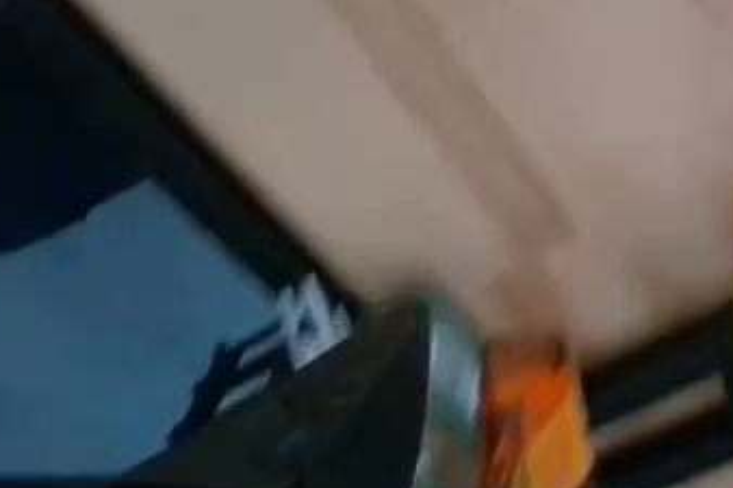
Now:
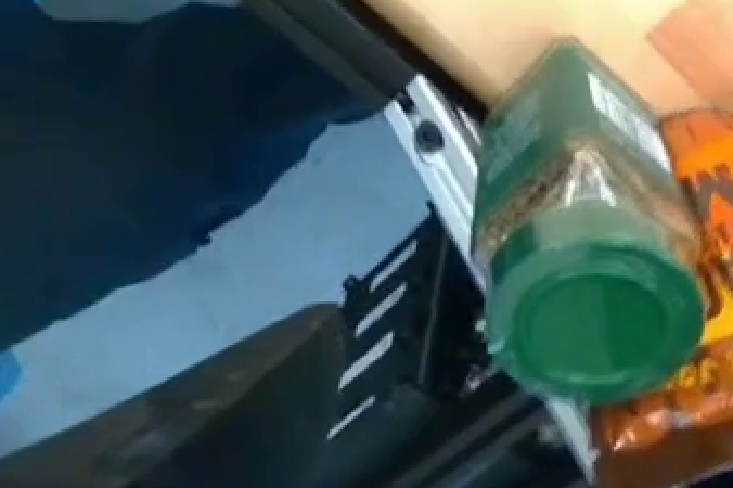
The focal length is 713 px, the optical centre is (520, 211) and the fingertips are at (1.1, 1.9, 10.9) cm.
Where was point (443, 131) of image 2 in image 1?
[320, 324]
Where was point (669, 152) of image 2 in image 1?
[482, 386]
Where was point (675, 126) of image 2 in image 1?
[497, 350]
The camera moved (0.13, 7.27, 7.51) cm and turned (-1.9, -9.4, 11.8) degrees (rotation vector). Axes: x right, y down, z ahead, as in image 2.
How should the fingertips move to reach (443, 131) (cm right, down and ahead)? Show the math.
In image 1: (320, 324)
Lens distortion: small
Corrected for the turn = (320, 324) rotated by (1.9, 9.4, -11.8) degrees = (465, 322)
Disparity in y = 322 - 131 = 191 px
Pixels from centre = 322 - 211 = 111 px
Depth = (focal length * move down - pixels from centre * move ahead) / disparity = (713 * 7.27 - 111 * 7.51) / 191 = (5183.51 - 833.61) / 191 = 4349.9 / 191 = 22.8 cm
Right of the camera = (x - centre x) * depth / focal length = (443 - 520) * 22.8 / 713 = -2.5 cm
Down from the camera = (y - centre y) * depth / focal length = (131 - 211) * 22.8 / 713 = -2.6 cm
Offset = (right, down, depth) - fingertips = (-2.5, -2.6, 22.8) - (1.1, 1.9, 10.9) = (-3.6, -4.5, 11.9) cm
If I closed now, would that point be between the fingertips? no
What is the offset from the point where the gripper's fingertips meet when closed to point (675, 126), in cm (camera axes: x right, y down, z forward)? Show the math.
In image 1: (497, 350)
Lens distortion: small
Corrected for the turn = (497, 350) rotated by (1.9, 9.4, -11.8) degrees = (640, 317)
Disparity in y = 317 - 126 = 191 px
Pixels from centre = 317 - 211 = 106 px
Depth = (focal length * move down - pixels from centre * move ahead) / disparity = (713 * 7.27 - 106 * 7.51) / 191 = (5183.51 - 796.06) / 191 = 4387.45 / 191 = 23.0 cm
Right of the camera = (x - centre x) * depth / focal length = (675 - 520) * 23.0 / 713 = 5.0 cm
Down from the camera = (y - centre y) * depth / focal length = (126 - 211) * 23.0 / 713 = -2.7 cm
Offset = (right, down, depth) - fingertips = (5.0, -2.7, 23.0) - (1.1, 1.9, 10.9) = (3.9, -4.6, 12.1) cm
If I closed now, would that point be between the fingertips? no
